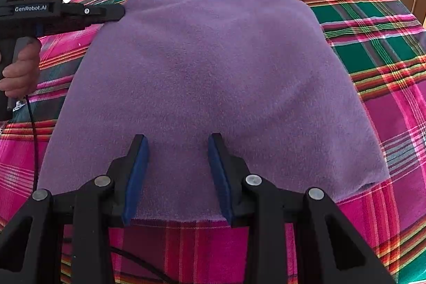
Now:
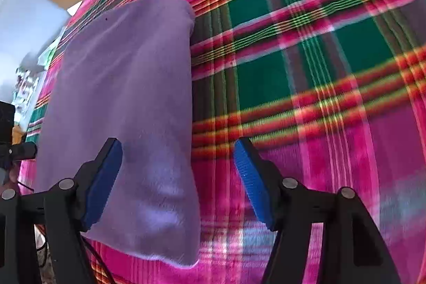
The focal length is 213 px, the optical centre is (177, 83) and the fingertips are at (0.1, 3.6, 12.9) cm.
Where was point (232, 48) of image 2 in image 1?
[326, 36]
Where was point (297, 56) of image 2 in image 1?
[370, 47]
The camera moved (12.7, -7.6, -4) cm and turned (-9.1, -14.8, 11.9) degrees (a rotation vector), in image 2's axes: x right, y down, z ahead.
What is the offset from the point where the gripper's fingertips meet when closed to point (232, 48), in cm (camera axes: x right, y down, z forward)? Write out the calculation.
In image 1: (326, 36)
Lens distortion: too large to triangulate
Depth by eye: about 15.5 cm
Right of the camera: about 4.1 cm
Down from the camera: about -2.7 cm
Offset = (right, down, depth) - fingertips = (4.1, -2.7, 15.5) - (0.1, 3.6, 12.9) = (4.0, -6.3, 2.6) cm
Would the fingertips close on that exact spot? no
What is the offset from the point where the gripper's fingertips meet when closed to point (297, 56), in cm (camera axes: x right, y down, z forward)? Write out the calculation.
In image 1: (370, 47)
Lens distortion: too large to triangulate
Depth by eye: about 11.8 cm
Right of the camera: about 7.5 cm
Down from the camera: about -1.7 cm
Offset = (right, down, depth) - fingertips = (7.5, -1.7, 11.8) - (0.1, 3.6, 12.9) = (7.4, -5.3, -1.1) cm
Would the fingertips close on that exact spot? no
